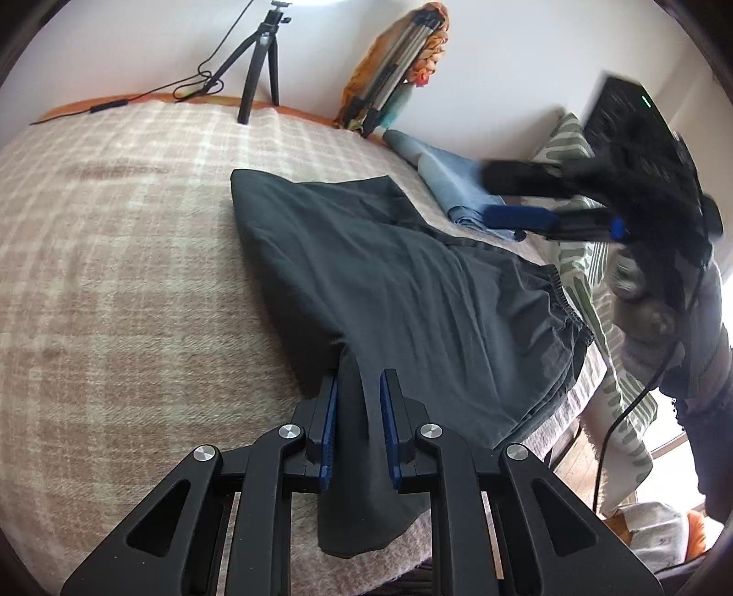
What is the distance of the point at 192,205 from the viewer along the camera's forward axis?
188mm

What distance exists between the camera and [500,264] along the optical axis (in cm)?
32.3

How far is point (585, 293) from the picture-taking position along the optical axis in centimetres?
58.3

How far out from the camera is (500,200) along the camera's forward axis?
539mm

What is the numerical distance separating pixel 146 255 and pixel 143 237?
1.8cm

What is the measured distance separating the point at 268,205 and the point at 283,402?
13.2cm

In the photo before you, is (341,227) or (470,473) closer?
(470,473)

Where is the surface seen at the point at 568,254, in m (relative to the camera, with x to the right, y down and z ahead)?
(0.581, -0.132, 0.618)

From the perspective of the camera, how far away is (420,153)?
0.449m

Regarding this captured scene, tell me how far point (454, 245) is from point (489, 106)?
1.782 ft

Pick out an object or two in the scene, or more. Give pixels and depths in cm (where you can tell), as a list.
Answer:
- green-striped pillow (577, 256): 59.7 cm
- plaid bedspread (114, 274)

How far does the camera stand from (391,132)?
1.655ft

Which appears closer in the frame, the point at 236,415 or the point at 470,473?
the point at 470,473

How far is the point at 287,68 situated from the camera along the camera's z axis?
37.0 centimetres

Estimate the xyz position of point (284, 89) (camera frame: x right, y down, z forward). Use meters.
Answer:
(-0.144, -0.403, 0.406)

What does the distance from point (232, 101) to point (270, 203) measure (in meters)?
0.371

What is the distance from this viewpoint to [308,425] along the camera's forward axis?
7.8 centimetres
